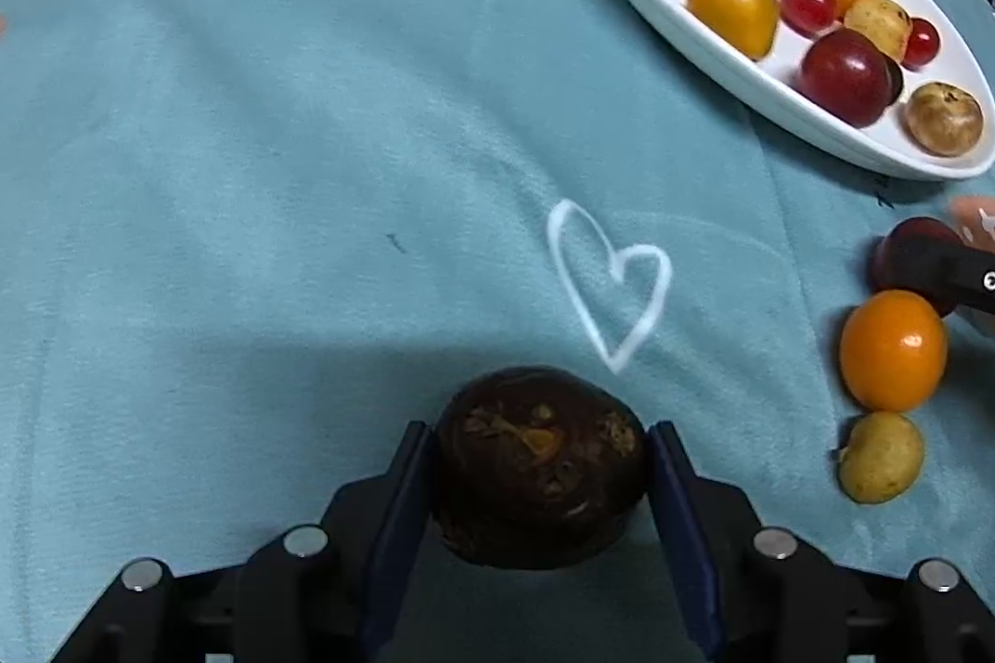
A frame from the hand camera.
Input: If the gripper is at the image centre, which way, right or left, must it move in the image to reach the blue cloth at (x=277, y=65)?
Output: Left.
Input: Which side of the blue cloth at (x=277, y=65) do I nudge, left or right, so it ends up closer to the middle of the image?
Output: Left.
